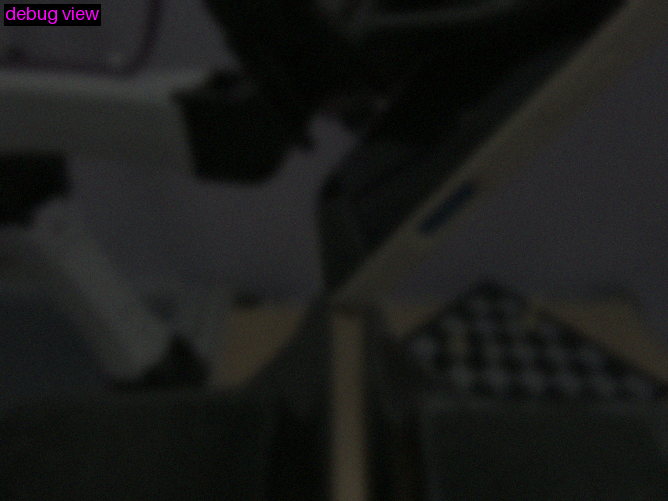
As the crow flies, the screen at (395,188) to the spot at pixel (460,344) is 58.8 centimeters.
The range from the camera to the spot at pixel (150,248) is 79.1 centimeters.
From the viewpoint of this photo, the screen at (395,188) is 12.6 centimeters away.
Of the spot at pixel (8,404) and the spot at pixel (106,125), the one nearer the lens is the spot at pixel (106,125).
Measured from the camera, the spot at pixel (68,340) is 70.7 centimeters away.
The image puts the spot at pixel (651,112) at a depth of 63.9 centimeters.
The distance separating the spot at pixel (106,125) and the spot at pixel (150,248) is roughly 51.7 centimeters.
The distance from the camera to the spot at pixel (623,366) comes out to 64.3 centimeters.
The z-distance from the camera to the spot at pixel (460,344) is 66.6 centimeters.
